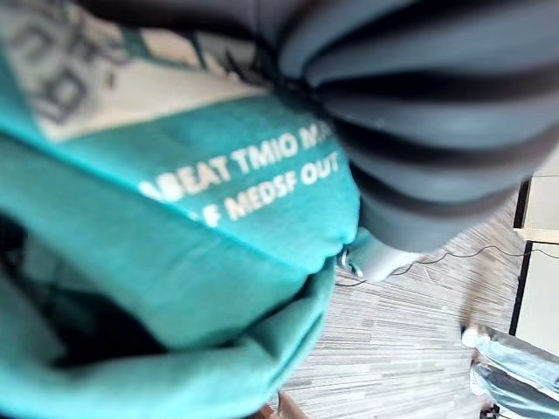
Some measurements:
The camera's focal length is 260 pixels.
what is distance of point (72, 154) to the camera Approximately 1.8 in.
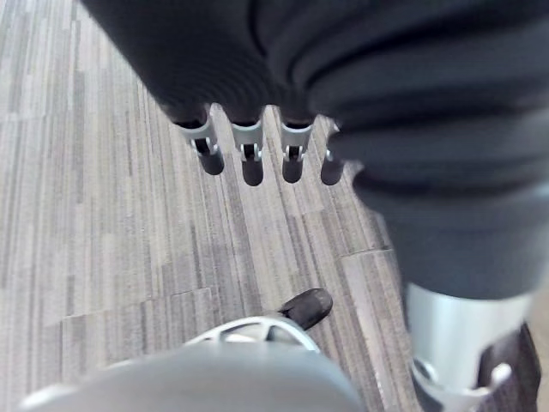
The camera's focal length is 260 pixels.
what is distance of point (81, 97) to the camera Approximately 25.3 in.
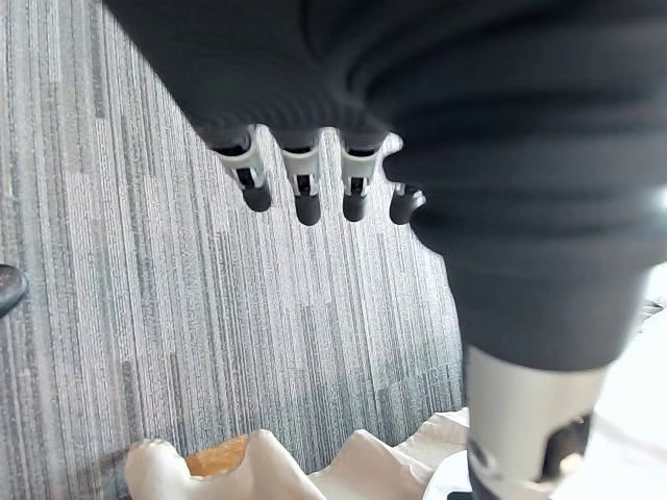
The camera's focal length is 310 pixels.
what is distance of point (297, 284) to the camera Approximately 28.2 in.
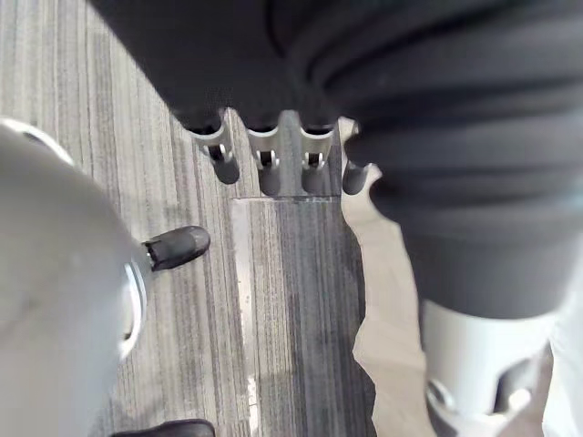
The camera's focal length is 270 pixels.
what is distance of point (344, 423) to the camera Approximately 24.4 in.
